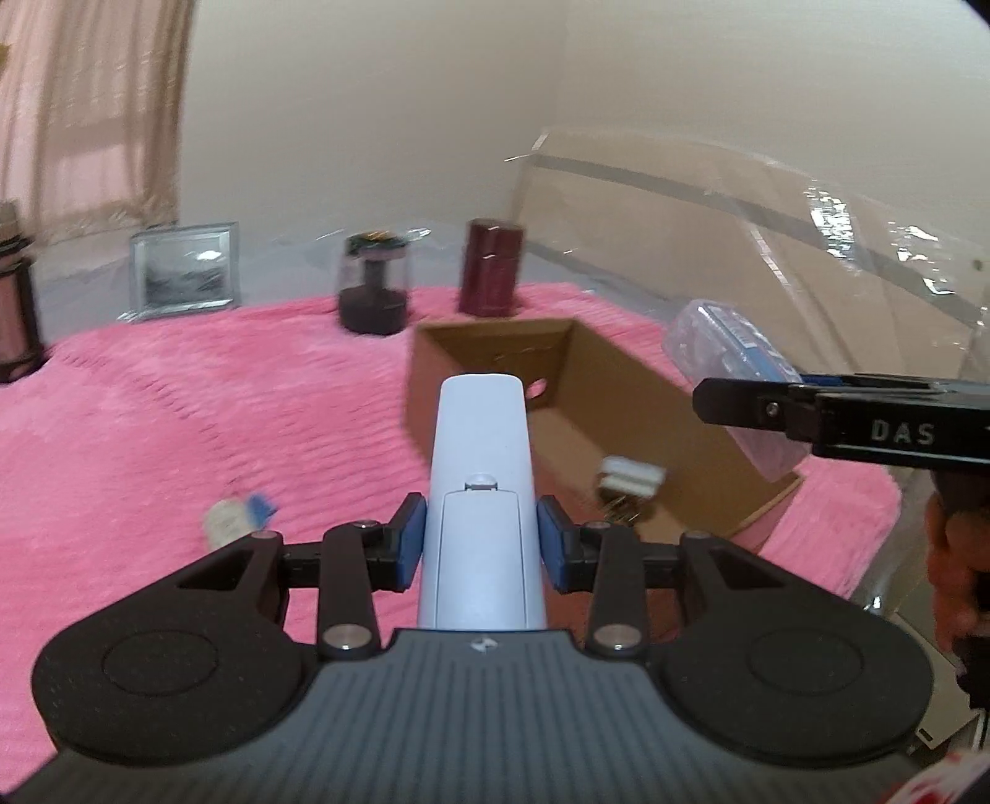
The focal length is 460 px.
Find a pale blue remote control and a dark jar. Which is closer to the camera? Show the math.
Pale blue remote control: at (481, 469), depth ≈ 16.0 cm
Dark jar: at (372, 281), depth ≈ 72.5 cm
Compare the depths: 16.0 < 72.5
Closer: pale blue remote control
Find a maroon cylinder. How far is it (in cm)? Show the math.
Position in the image: (490, 266)
Endpoints: (462, 266), (519, 272)
Apparent size = √((519 - 462)² + (272 - 266)²) = 57 px
True size ≈ 10.9 cm
Distance from the camera = focal length · true size / apparent size = 460 · 10.9 / 57 = 88.0 cm
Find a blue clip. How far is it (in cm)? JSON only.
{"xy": [262, 509], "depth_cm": 37.4}
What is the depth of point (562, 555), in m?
0.105
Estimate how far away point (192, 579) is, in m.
0.069
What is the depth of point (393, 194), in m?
1.441
